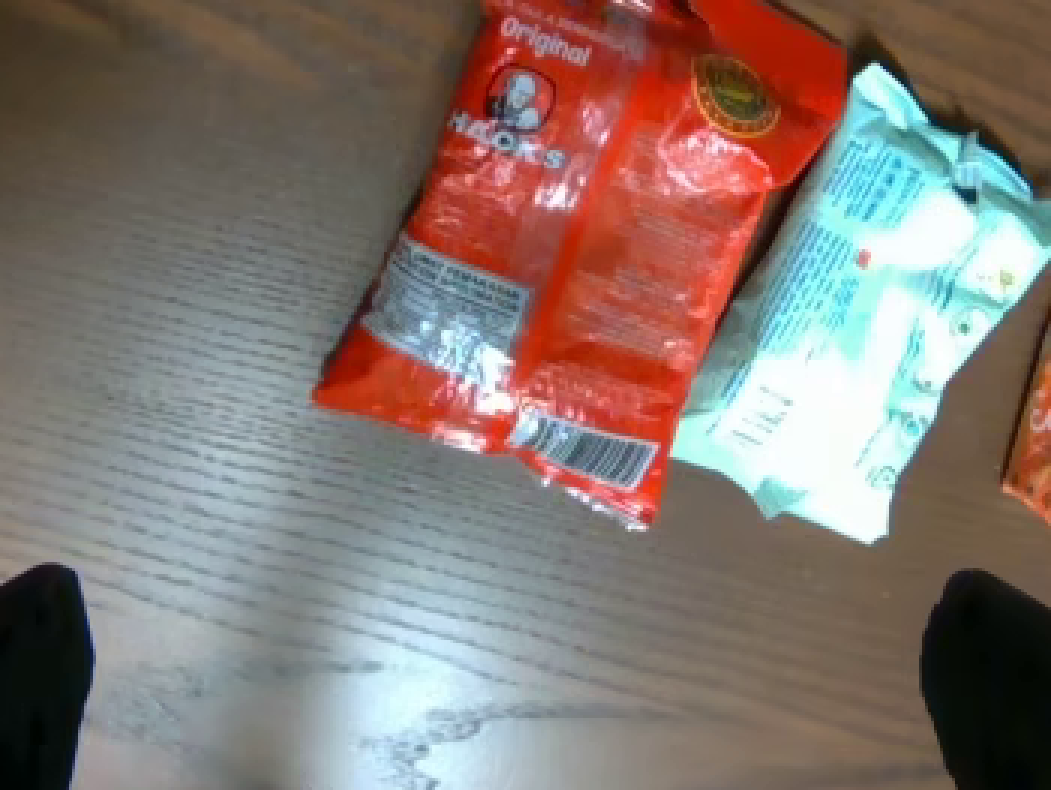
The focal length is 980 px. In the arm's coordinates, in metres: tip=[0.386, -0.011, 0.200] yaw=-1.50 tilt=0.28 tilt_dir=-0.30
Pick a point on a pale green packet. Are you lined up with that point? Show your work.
Pale green packet: at (908, 256)
Going straight down, the gripper lands at: (428, 275)
Offset right in the picture ≈ 0.140 m
Offset up in the picture ≈ 0.004 m
Picture right, in the arm's axes = (cos(yaw), sin(yaw)) = (cos(-1.50), sin(-1.50)) = (0.071, -0.997)
Picture up, in the arm's axes = (-sin(yaw), cos(yaw)) = (0.997, 0.071)
Move = offset right × picture right + offset up × picture up = 0.140 × (0.071, -0.997) + 0.004 × (0.997, 0.071) = (0.014, -0.139) m
Goal = tip + move = (0.386, -0.011) + (0.014, -0.139) = (0.400, -0.150) m
Distance to move = √(0.014² + (-0.139)²) = 0.140 m
Lined up (within 0.02 m)? 0.140 ≥ 0.02, so no
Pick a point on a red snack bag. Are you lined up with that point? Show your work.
Red snack bag: at (650, 100)
Going straight down, the gripper lands at: (428, 275)
Offset right in the picture ≈ 0.059 m
Offset up in the picture ≈ 0.048 m
Picture right, in the arm's axes = (cos(yaw), sin(yaw)) = (cos(-1.50), sin(-1.50)) = (0.071, -0.997)
Picture up, in the arm's axes = (-sin(yaw), cos(yaw)) = (0.997, 0.071)
Move = offset right × picture right + offset up × picture up = 0.059 × (0.071, -0.997) + 0.048 × (0.997, 0.071) = (0.052, -0.055) m
Goal = tip + move = (0.386, -0.011) + (0.052, -0.055) = (0.438, -0.066) m
Distance to move = √(0.052² + (-0.055)²) = 0.076 m
Lined up (within 0.02 m)? 0.076 ≥ 0.02, so no
